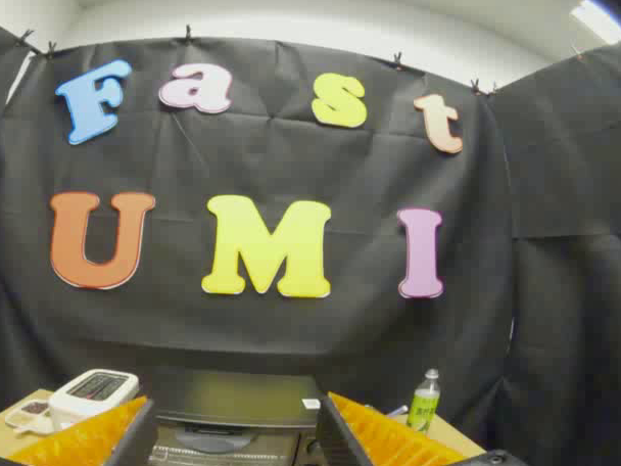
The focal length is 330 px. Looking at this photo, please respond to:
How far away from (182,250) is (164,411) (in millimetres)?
528

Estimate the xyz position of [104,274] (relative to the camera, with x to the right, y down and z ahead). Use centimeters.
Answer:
(-52.8, 11.0, 74.2)

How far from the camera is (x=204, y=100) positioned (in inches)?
38.38

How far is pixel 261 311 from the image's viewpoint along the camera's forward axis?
814 millimetres

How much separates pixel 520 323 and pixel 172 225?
1160 mm

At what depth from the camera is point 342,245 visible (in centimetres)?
93.5

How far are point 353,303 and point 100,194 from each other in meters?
0.79

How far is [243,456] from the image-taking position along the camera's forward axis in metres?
0.37

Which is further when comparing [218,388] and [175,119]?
[175,119]

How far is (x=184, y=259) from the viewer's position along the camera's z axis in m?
0.81

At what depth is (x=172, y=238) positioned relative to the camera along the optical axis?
823 mm

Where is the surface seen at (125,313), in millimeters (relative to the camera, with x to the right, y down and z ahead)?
(-463, 224, 724)

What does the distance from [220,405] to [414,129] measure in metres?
1.13

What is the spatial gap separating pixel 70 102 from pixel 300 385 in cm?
118.8

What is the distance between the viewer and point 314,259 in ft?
2.95

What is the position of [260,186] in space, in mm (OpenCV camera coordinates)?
(-137, -154, 945)

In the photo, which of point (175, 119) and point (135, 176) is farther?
point (175, 119)

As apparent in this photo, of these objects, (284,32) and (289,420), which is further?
(284,32)

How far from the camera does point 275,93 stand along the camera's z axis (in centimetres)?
104.5

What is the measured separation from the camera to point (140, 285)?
0.76 m

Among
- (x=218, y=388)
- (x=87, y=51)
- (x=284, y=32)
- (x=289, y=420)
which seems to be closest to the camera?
(x=289, y=420)

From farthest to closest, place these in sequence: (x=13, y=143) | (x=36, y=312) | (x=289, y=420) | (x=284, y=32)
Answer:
1. (x=284, y=32)
2. (x=13, y=143)
3. (x=36, y=312)
4. (x=289, y=420)

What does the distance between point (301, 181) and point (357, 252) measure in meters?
0.29
